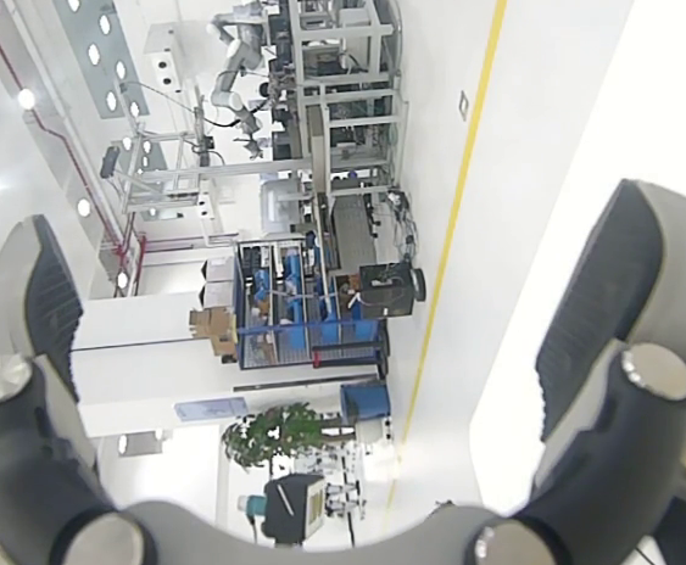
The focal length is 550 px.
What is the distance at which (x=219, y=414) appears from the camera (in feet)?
18.930

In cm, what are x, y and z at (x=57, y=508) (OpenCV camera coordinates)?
(-3.5, 2.7, 7.1)

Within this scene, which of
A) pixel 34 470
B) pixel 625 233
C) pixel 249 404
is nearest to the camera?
pixel 34 470

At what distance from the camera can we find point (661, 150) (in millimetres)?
340

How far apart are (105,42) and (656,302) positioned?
23.506ft

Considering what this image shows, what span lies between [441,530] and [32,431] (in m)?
0.057

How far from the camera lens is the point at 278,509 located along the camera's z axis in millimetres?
402

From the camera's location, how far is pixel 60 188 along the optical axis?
633.0cm

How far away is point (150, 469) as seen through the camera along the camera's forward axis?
23.349 feet

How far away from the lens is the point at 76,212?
6.640 m

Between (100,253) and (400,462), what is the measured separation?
174.42 inches

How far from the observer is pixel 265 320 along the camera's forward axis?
17.680 feet

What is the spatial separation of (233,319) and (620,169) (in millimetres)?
5144

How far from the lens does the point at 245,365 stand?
5.536m

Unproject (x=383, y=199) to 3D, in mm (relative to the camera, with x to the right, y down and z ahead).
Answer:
(316, -728, 4481)

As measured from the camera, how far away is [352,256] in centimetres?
483.4

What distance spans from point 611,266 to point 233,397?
5.709 metres

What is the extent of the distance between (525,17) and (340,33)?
2.006 metres

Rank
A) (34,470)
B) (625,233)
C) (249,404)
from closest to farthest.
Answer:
1. (34,470)
2. (625,233)
3. (249,404)

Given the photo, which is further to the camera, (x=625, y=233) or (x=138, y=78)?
(x=138, y=78)

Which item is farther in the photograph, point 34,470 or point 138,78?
point 138,78

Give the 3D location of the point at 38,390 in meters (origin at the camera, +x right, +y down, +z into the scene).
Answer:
(-0.047, 0.016, 0.086)
